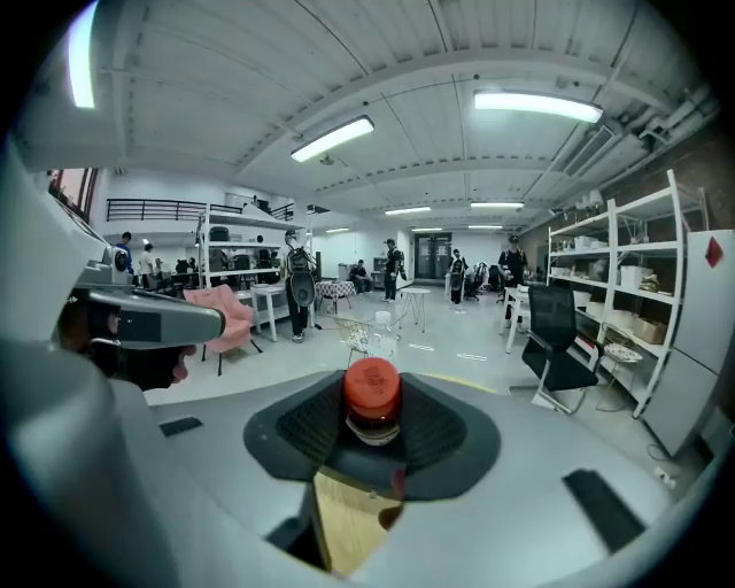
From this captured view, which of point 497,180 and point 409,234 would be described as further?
point 409,234

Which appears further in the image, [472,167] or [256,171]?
[256,171]

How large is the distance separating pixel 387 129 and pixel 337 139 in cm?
80.1

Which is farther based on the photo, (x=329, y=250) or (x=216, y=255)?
(x=329, y=250)

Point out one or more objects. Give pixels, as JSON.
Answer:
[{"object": "red cap", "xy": [372, 388]}, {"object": "small bottle", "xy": [372, 427]}]

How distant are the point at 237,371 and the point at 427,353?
7.545ft

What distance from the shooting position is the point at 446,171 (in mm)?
2569

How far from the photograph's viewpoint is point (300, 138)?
1.796 meters

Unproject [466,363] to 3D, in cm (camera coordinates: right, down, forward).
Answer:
(113.1, 89.6, 180.5)

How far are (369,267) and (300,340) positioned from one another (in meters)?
3.702

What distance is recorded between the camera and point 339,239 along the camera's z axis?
5.661m

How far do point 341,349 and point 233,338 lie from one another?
4.359ft

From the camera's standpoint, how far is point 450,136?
184.3cm

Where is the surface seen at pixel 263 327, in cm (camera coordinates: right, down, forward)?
(-192.2, 71.2, 275.4)

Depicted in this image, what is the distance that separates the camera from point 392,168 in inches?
115.71

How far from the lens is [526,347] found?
1.097m

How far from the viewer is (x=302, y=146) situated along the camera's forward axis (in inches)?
68.10

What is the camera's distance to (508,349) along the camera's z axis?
6.159 ft
